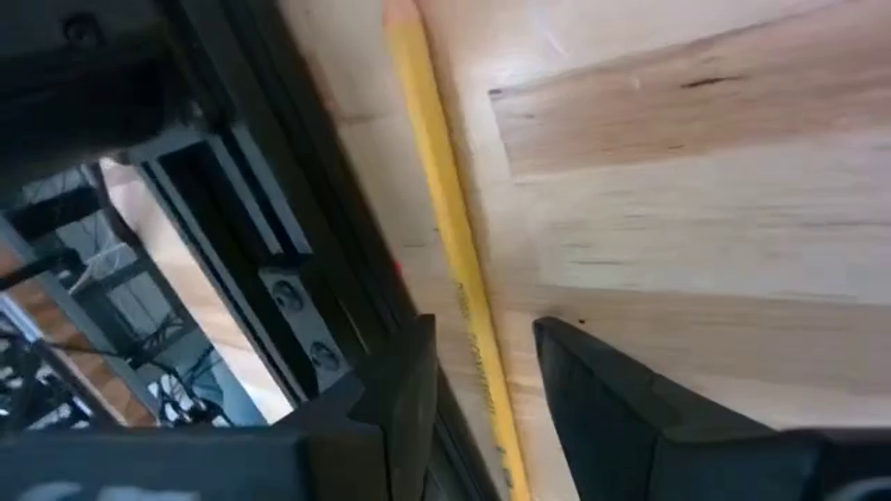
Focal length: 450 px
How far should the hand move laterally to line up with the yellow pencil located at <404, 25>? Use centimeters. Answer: 1.9 to the left
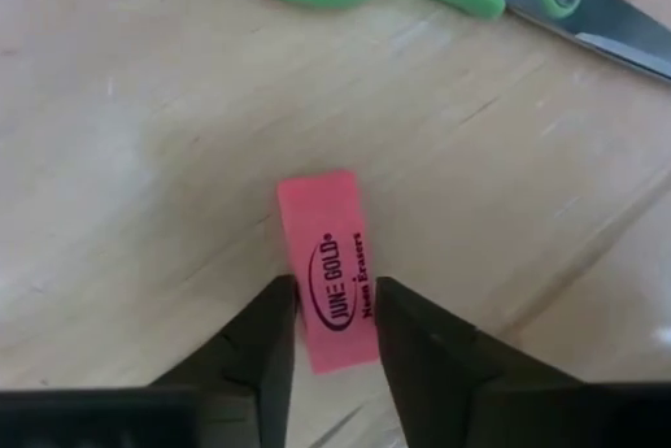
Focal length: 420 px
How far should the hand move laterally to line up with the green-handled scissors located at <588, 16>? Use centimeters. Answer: 6.4 to the right
